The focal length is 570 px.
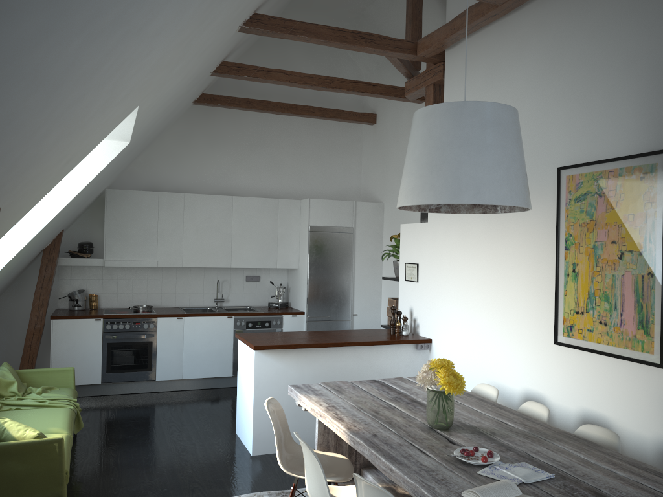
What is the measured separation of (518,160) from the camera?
112 inches

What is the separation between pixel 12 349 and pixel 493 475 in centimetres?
623

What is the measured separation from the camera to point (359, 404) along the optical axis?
348 centimetres

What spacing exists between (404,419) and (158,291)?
194 inches

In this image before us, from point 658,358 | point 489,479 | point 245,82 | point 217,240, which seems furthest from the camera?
point 245,82

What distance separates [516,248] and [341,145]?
4.47 metres

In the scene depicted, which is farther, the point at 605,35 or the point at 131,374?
the point at 131,374

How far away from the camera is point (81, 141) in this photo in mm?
2907

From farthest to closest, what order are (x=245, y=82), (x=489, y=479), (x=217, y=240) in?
(x=245, y=82) → (x=217, y=240) → (x=489, y=479)

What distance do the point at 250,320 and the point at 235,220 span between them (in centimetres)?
128

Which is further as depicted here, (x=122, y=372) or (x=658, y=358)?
(x=122, y=372)

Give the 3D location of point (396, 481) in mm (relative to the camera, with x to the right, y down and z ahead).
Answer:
(279, 999, 2465)

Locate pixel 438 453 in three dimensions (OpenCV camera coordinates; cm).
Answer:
(49, 95, 267)

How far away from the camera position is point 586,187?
11.8ft

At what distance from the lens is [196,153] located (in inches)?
297

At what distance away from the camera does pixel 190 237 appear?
705 cm

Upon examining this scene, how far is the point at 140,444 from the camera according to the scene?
4928 millimetres

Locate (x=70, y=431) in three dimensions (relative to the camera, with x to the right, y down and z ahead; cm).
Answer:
(-181, 128, 400)

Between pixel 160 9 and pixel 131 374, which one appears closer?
pixel 160 9

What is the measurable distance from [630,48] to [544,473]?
246cm

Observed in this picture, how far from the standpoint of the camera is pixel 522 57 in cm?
423

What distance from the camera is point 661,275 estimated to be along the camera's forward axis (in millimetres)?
3105

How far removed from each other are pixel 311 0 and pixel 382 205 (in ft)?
8.90
